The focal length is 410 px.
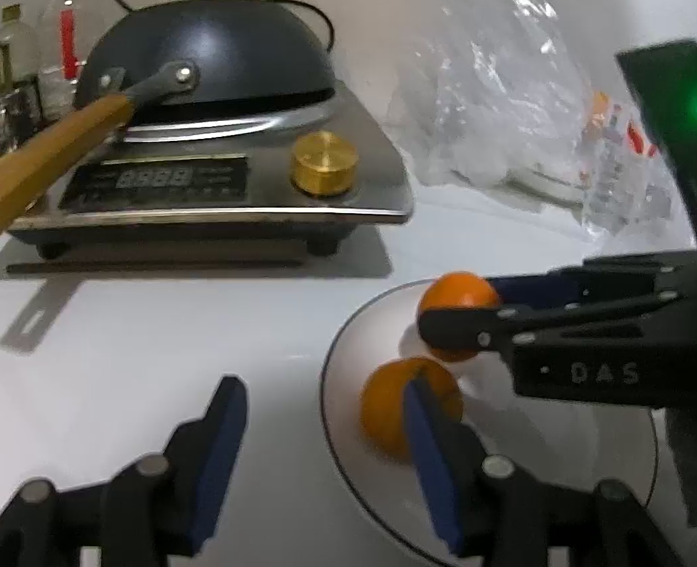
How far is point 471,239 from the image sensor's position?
35.8 cm

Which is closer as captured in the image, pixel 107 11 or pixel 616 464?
pixel 616 464

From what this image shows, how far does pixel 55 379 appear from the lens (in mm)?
184

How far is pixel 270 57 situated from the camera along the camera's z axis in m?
0.331

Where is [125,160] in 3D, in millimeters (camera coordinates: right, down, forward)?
(-152, -85, 242)

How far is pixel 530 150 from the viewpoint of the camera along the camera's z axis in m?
0.399

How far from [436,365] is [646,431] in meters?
0.124

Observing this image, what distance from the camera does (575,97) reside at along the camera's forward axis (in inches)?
13.01

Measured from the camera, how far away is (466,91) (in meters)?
0.376

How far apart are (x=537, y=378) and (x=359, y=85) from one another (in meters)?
0.600

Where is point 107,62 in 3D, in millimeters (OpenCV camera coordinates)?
(-218, -206, 289)

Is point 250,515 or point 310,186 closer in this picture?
point 250,515

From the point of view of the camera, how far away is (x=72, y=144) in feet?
0.627

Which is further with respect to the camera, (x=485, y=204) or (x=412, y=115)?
(x=412, y=115)

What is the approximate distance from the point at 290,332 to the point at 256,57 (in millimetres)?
252

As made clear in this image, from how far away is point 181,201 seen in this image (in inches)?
8.87

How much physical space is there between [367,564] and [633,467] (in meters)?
0.135
